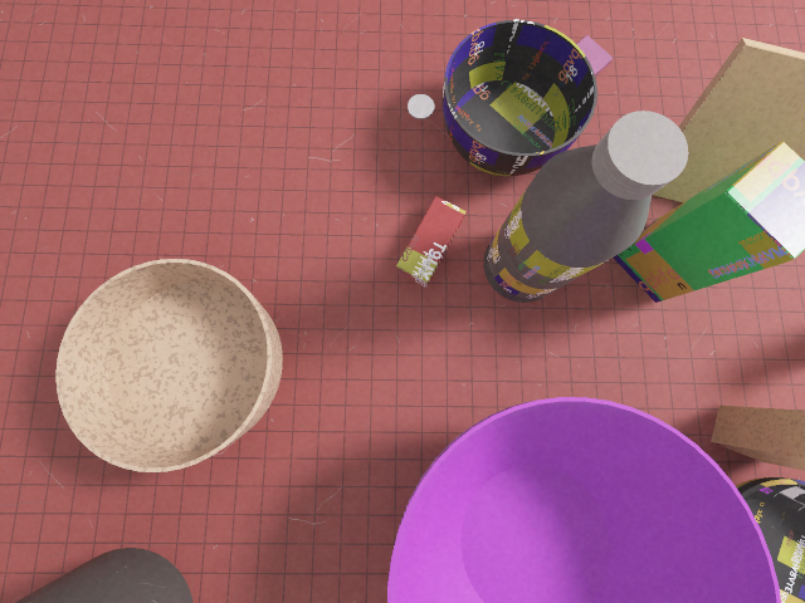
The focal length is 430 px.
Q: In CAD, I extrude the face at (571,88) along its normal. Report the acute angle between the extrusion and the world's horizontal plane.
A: 10°
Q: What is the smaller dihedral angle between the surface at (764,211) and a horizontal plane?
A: 0°
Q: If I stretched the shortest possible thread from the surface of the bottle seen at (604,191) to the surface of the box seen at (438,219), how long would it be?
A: 2.5 cm
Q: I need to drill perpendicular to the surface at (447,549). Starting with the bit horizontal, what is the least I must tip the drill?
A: 48°
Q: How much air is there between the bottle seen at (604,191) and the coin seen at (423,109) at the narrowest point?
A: 10.7 cm
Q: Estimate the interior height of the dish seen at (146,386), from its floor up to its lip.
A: 3.7 cm
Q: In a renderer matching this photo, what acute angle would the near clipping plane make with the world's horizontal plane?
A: 11°
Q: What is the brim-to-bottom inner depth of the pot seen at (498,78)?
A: 4.5 cm
